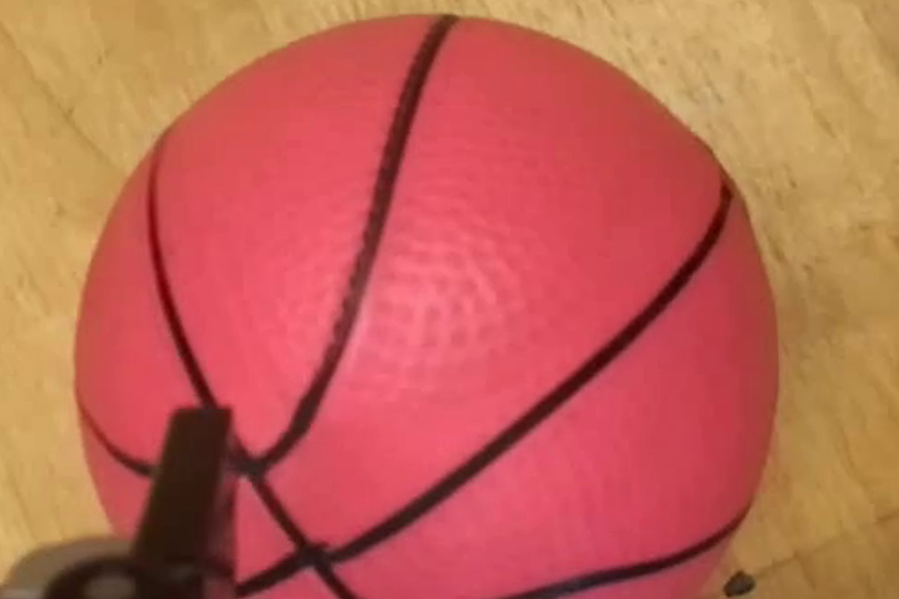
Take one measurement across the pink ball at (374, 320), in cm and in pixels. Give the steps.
Real size ≈ 11.5 cm
Edges: (122, 190), (748, 513)
Size in pixels = sqrt((748 - 122)^2 + (513 - 190)^2) = 704 px
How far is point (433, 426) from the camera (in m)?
0.19
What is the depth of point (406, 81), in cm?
20.8
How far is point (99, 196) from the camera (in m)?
0.31
